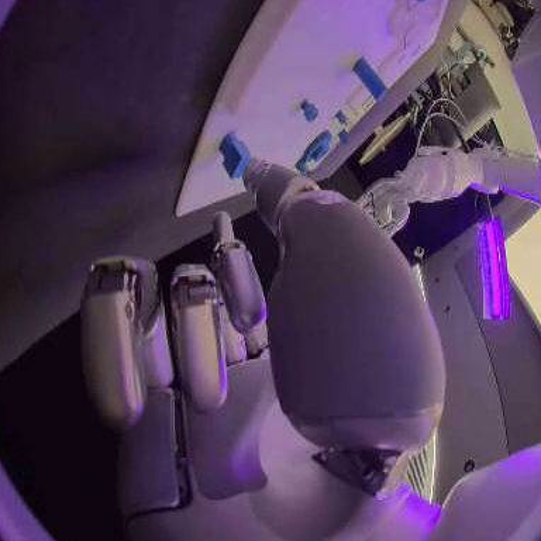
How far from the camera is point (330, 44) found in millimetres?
90

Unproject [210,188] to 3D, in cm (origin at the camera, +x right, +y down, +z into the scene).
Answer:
(-6.5, -7.0, 18.9)

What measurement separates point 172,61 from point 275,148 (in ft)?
0.52

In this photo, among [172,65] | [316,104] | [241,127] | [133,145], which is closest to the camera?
[172,65]

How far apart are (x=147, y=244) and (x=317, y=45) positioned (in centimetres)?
22.3

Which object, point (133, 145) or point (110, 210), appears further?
point (110, 210)

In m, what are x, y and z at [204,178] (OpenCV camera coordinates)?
(-0.063, -0.069, 0.165)

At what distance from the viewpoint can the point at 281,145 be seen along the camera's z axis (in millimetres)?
210

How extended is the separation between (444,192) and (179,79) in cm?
52.3

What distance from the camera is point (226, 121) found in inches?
4.67

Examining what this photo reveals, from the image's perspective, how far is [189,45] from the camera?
61mm

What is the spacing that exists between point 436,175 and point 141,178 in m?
0.52

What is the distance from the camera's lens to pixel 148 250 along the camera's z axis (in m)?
0.20

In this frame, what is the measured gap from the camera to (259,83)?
0.10 meters

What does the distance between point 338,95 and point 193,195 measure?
192 millimetres

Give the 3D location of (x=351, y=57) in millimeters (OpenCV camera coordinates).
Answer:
(72, -151, 115)

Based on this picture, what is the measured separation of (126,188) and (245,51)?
10.8 cm

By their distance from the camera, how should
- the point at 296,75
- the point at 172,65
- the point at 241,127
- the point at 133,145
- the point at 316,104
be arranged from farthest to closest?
the point at 316,104, the point at 241,127, the point at 296,75, the point at 133,145, the point at 172,65

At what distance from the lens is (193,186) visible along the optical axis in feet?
0.54

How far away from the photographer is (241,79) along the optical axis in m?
0.09

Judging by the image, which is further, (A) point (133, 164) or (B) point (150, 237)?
(B) point (150, 237)

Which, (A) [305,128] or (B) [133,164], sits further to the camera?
(A) [305,128]

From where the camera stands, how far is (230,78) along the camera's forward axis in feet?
0.29
